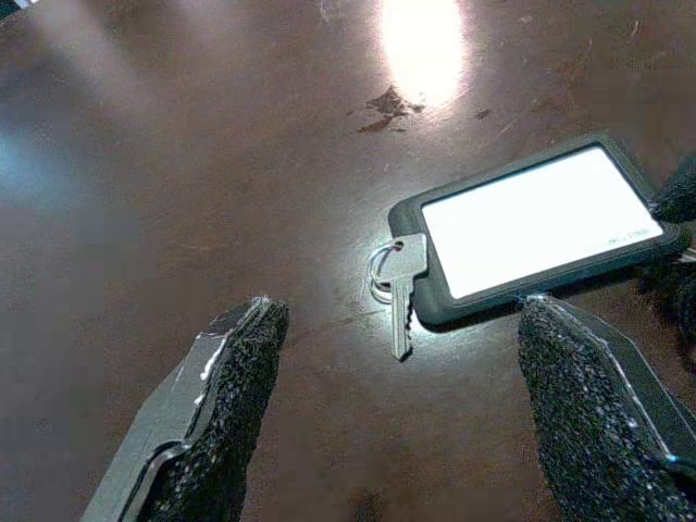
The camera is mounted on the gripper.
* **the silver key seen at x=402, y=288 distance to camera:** 19.3 cm
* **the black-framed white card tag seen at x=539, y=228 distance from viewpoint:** 18.6 cm
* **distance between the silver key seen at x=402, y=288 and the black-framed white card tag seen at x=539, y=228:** 6.3 cm
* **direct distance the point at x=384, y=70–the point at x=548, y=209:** 15.7 cm
